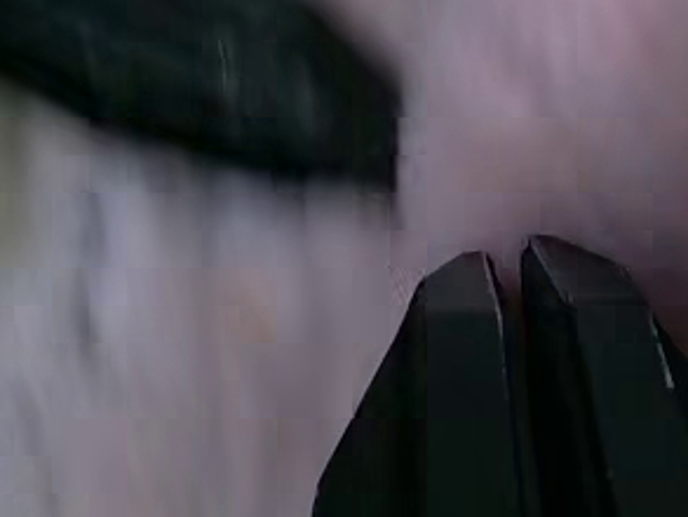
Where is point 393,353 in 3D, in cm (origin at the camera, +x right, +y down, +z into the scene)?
(0.4, 0.8, 7.6)

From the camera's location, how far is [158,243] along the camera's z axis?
0.342 ft

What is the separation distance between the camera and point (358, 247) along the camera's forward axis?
100 millimetres

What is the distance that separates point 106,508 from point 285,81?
0.049 meters

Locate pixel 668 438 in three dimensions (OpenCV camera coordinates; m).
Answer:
(0.022, 0.012, 0.061)

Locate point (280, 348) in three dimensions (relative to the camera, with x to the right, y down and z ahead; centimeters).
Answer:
(-0.6, 0.9, 9.8)

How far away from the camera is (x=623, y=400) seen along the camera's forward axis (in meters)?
0.064

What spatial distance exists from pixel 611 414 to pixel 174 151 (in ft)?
0.208

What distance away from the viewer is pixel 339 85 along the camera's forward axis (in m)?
0.102

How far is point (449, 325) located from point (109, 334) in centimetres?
4.3

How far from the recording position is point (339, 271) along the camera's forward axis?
100mm

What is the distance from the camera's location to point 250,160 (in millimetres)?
104

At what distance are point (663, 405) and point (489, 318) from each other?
0.016 metres

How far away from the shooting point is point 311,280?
101 mm

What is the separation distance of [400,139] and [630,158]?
26mm

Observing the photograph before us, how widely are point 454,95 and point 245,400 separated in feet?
0.127

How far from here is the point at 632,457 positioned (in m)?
0.061

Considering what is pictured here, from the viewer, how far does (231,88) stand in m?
0.108
